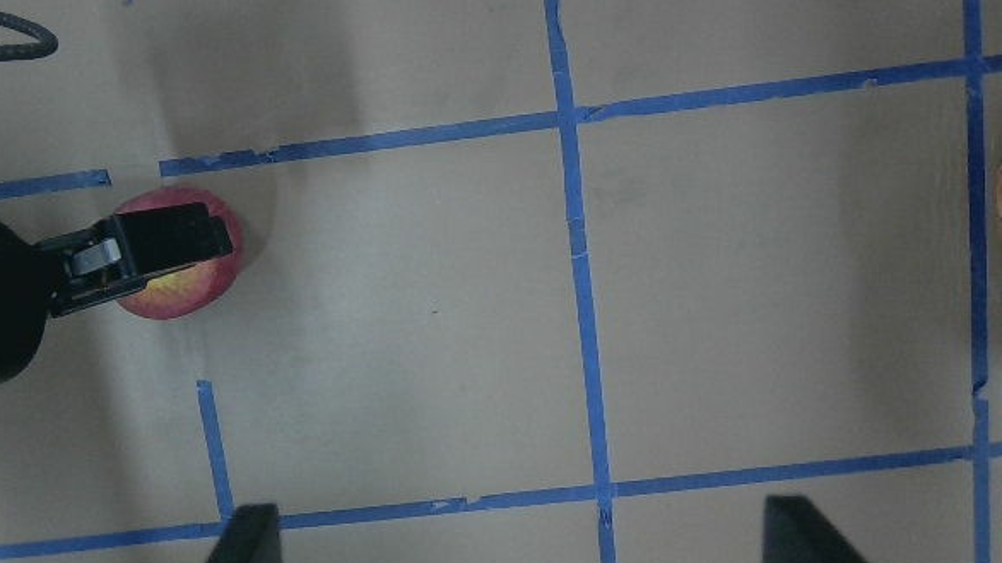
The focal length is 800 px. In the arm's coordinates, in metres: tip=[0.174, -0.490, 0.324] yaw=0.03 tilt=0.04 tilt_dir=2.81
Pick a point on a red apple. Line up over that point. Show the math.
Red apple: at (183, 291)
Where the gripper would land: (501, 272)
Offset right in the image ≈ -0.176 m
Offset up in the image ≈ 0.001 m
Image right, in the arm's axes = (cos(yaw), sin(yaw)) = (cos(0.03), sin(0.03)) = (1.000, 0.030)
Image up, in the arm's axes = (-sin(yaw), cos(yaw)) = (-0.030, 1.000)
Move = offset right · image right + offset up · image up = -0.176 · (1.000, 0.030) + 0.001 · (-0.030, 1.000) = (-0.176, -0.004) m
Target = tip + move = (0.174, -0.490) + (-0.176, -0.004) = (-0.002, -0.494) m
Length of the move = √((-0.176)² + (-0.004)²) = 0.176 m
Lined up before the move (within 0.02 m)? 0.176 ≥ 0.02, so no
